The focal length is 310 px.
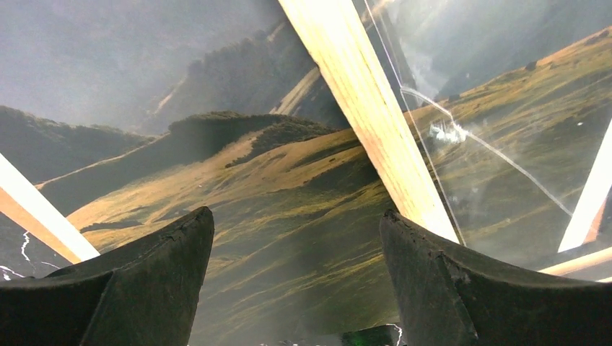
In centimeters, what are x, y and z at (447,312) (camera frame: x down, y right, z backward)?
(3.6, 3.9, -8.1)

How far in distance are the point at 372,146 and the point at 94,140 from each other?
0.409 feet

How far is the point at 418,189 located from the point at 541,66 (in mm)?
69

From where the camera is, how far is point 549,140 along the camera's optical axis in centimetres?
14.5

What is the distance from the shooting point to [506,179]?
0.521 ft

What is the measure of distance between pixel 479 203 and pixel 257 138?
0.407 ft

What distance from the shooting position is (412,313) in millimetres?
106

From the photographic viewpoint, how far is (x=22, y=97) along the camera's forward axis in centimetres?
12.8

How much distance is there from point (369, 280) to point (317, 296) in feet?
0.130

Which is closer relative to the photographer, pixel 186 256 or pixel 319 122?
pixel 186 256

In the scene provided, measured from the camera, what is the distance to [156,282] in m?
0.090

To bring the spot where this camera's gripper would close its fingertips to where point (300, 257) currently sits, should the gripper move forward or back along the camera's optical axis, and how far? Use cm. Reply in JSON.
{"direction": "forward", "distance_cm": 4.6}

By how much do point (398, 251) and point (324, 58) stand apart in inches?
3.08

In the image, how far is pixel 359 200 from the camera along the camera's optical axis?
16.8cm

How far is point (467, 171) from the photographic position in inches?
6.10

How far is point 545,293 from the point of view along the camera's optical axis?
1.93 inches

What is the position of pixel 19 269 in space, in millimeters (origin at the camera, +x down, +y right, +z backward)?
(61, -185, -202)

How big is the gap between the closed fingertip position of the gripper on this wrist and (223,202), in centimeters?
4.2

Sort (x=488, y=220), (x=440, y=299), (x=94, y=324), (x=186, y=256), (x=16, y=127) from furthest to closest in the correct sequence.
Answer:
(x=488, y=220) → (x=16, y=127) → (x=186, y=256) → (x=440, y=299) → (x=94, y=324)

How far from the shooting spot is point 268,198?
0.541 feet

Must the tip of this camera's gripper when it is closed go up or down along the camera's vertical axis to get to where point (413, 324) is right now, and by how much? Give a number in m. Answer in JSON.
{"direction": "down", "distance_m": 0.033}

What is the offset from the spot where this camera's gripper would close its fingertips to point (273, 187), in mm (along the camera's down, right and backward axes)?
(-12, -11, -12)

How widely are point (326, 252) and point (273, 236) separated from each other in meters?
0.035

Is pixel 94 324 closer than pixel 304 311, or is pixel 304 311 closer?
pixel 94 324

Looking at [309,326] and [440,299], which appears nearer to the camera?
[440,299]

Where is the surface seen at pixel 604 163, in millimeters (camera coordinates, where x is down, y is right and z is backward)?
(-6, 152, -154)

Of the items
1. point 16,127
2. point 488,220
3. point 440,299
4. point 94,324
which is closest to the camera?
point 94,324
